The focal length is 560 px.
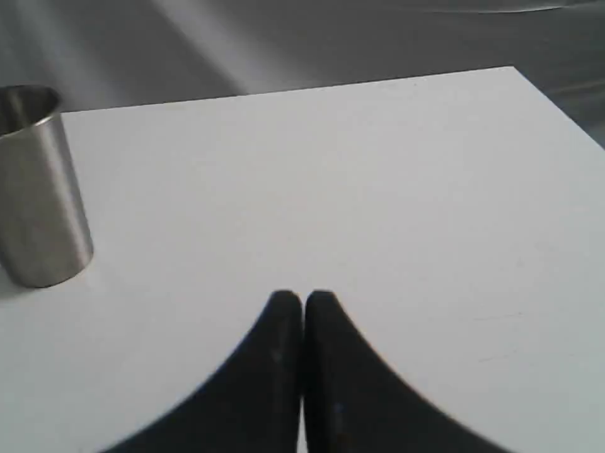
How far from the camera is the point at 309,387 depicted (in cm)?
10.0

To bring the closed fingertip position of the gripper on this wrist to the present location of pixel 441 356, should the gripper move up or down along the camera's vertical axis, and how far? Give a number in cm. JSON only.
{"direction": "down", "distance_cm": 5.5}

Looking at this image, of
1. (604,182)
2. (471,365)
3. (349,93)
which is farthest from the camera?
(349,93)

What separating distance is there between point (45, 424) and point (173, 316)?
0.098 m

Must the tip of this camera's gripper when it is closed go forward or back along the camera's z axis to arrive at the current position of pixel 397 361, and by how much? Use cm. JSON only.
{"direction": "forward", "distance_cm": 22.0}

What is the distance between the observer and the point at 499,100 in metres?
0.666

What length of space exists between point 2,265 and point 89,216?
0.294 feet

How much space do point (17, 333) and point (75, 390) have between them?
71 mm

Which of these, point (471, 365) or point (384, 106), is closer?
point (471, 365)

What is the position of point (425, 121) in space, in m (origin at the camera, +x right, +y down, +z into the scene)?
(0.136, -0.116, 0.623)

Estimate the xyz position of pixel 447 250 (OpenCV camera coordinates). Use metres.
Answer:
(0.110, 0.018, 0.430)

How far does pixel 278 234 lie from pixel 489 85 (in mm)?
406

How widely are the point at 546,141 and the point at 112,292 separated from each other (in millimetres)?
442

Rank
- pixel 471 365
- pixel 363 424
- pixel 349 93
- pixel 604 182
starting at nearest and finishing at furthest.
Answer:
pixel 363 424 → pixel 471 365 → pixel 604 182 → pixel 349 93

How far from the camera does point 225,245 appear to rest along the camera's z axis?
0.439m

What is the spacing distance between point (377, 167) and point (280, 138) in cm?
11.7

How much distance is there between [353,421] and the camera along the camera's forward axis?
6.9 cm

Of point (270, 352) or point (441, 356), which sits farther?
point (441, 356)

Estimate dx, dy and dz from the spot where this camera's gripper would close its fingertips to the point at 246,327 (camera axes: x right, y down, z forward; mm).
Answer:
(-38, 42, 245)

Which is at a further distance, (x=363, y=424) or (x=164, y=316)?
(x=164, y=316)

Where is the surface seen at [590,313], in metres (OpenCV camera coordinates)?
(0.187, 0.057, 0.372)

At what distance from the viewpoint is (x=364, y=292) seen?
1.285 ft

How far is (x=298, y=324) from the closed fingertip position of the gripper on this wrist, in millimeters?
22

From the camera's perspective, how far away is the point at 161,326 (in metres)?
0.369

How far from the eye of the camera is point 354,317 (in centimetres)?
37.2

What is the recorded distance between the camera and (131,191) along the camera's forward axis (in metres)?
0.509

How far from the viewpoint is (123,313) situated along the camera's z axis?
0.380 m
